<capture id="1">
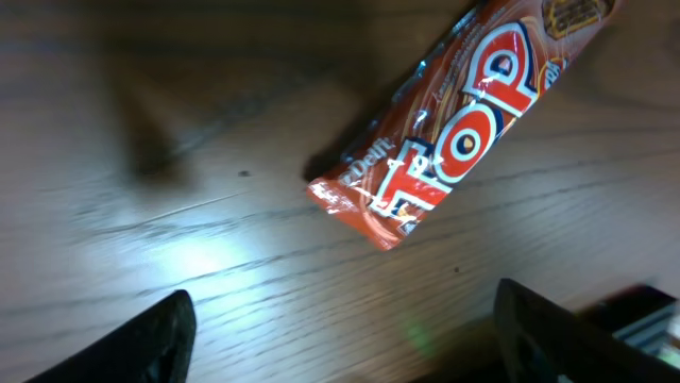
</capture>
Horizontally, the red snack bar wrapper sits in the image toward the right.
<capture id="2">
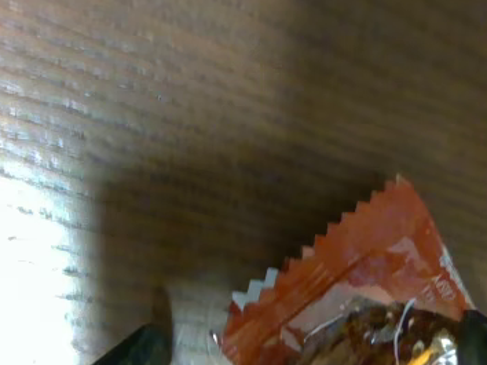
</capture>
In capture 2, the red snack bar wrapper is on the right.
